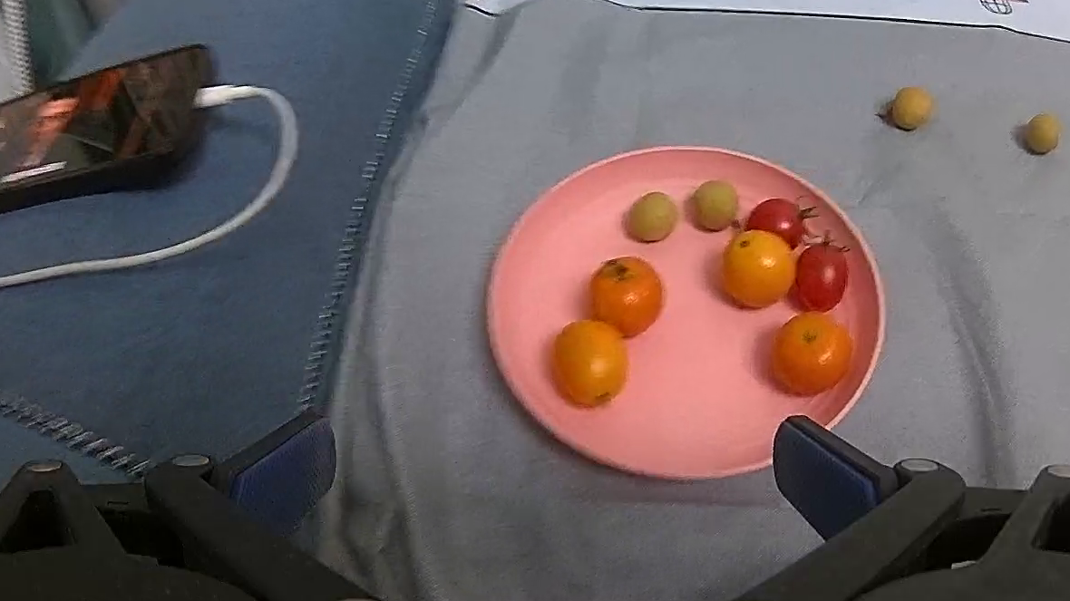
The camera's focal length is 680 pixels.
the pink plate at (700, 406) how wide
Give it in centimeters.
Maybe 19.8 centimeters.

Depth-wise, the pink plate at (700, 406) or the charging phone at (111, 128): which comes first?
The charging phone, by the look of it.

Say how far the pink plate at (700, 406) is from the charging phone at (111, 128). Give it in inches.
About 11.7 inches, straight-line.

